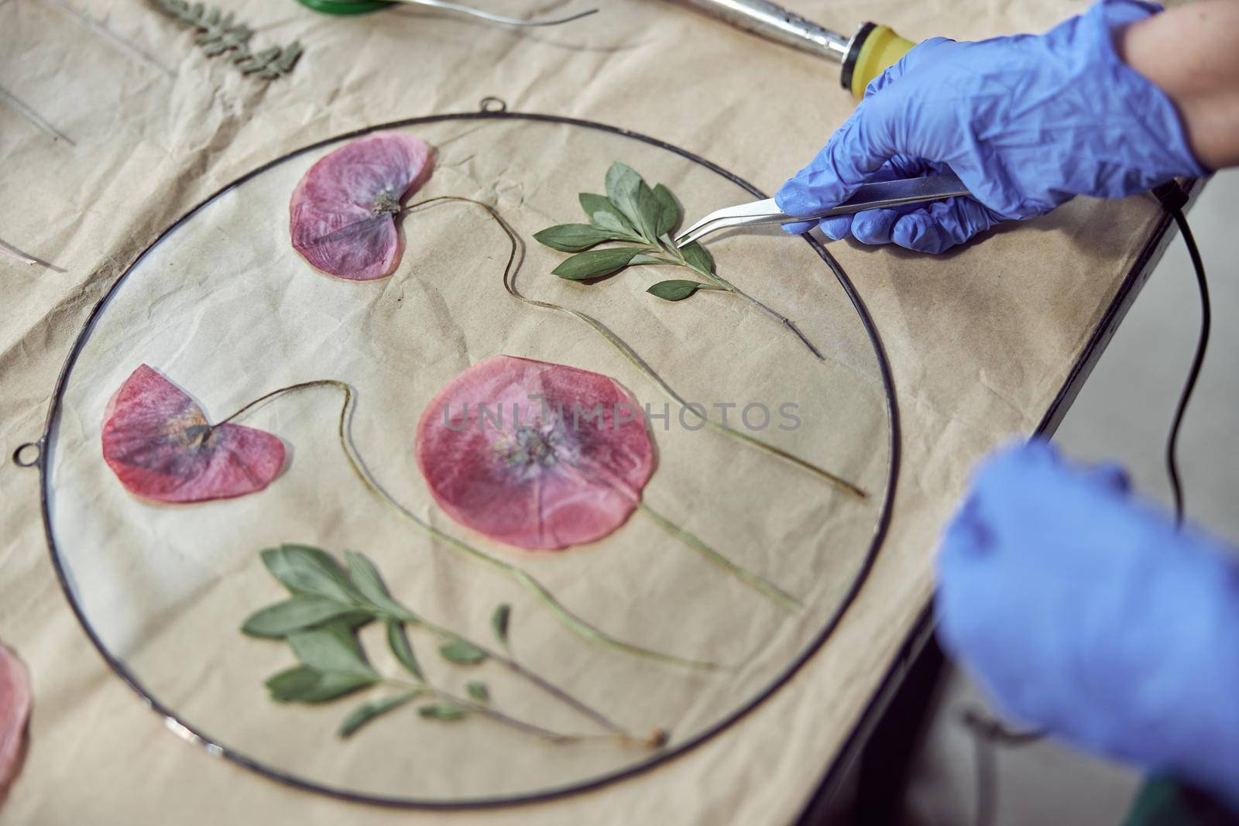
the black metal frame ring seen at (522, 798) width across ... 27.1 cm.
the pressed pink flower petal seen at (534, 452) width across ... 8.2 cm.
the metal tweezers depth (from camera) ... 46.3 cm.
the dried flower stem seen at (458, 543) camera depth ... 42.7 cm.
the pressed green leaf sprig seen at (350, 668) longest dimension ... 13.3 cm.
the black metal frame ring seen at (522, 798) → the metal tweezers seen at (846, 207) length ... 23.4 cm.
